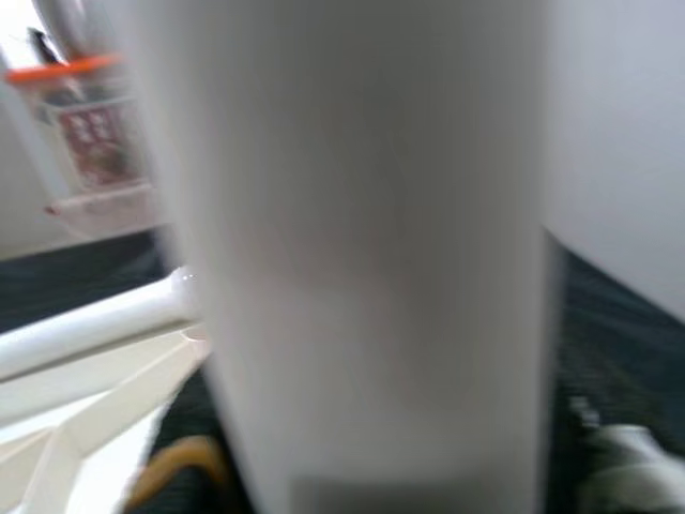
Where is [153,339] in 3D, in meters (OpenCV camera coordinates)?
(-0.129, 0.059, 0.283)

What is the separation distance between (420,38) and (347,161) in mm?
15

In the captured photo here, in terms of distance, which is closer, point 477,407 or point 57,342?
point 477,407

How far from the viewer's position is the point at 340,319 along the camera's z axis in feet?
0.185

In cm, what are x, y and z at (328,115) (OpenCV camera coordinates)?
(-0.2, -1.5, 4.6)

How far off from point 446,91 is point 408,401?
0.041 meters

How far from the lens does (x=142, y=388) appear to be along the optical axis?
0.866ft

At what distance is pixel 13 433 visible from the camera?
254 mm

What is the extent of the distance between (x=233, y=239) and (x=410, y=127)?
0.084 ft

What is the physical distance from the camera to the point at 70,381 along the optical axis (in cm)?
27.4

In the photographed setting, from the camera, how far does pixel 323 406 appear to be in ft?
0.204

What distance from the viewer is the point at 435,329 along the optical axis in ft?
0.185

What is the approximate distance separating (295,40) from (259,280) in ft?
0.094

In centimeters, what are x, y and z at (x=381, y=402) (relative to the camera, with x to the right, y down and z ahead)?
(0.5, 2.2, 6.1)

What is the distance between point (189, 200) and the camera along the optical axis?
5.5 cm

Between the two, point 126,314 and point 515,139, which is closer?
point 515,139

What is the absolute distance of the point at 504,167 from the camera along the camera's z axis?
5.2cm

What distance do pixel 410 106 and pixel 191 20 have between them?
0.98 inches

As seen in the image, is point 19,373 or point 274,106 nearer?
point 274,106

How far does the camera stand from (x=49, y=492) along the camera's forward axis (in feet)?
0.720
